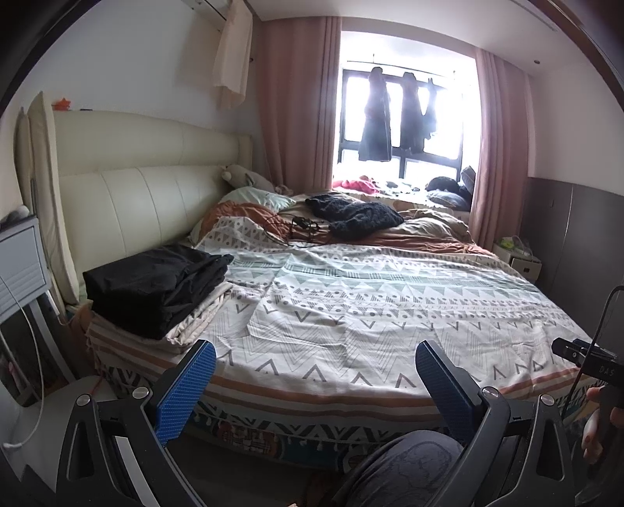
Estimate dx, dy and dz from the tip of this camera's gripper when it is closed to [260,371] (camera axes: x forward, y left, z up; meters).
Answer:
(0.238, 0.087, -0.132)

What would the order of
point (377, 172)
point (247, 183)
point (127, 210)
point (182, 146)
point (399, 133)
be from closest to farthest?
point (127, 210) → point (182, 146) → point (247, 183) → point (399, 133) → point (377, 172)

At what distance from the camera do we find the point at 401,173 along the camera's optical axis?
2536 mm

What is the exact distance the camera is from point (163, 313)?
364 mm

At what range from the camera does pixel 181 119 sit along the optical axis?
1067mm

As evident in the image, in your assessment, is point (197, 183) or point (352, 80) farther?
point (352, 80)

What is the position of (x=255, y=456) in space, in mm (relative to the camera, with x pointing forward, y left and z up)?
(425, 135, -432)

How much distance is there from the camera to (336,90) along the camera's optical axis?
4.881ft

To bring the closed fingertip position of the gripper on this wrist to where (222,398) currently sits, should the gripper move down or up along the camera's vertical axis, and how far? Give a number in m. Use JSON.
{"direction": "down", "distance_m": 0.181}

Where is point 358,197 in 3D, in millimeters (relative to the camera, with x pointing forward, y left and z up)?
(1847, -366, 592)

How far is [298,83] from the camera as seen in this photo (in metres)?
1.503

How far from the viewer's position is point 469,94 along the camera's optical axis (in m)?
1.861

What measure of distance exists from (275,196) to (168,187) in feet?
1.992

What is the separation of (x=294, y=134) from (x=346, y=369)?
5.943 feet

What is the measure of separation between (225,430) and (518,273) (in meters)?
1.391

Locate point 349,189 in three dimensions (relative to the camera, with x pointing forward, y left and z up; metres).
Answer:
(1.966, -0.314, 0.699)

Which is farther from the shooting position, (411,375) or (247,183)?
(247,183)

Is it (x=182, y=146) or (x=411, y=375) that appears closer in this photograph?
(x=411, y=375)

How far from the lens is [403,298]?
26.68 inches

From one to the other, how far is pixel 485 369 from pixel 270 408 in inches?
18.53

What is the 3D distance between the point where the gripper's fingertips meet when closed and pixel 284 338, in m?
0.359

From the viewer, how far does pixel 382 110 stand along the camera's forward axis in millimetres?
1831

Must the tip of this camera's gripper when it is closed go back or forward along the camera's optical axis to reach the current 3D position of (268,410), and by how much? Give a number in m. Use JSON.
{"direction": "forward", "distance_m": 0.213}

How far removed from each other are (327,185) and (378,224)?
0.754 metres

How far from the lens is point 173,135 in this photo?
36.63 inches

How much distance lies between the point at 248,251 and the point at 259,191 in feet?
1.787

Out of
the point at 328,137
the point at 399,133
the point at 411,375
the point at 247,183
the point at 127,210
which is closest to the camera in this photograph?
the point at 411,375
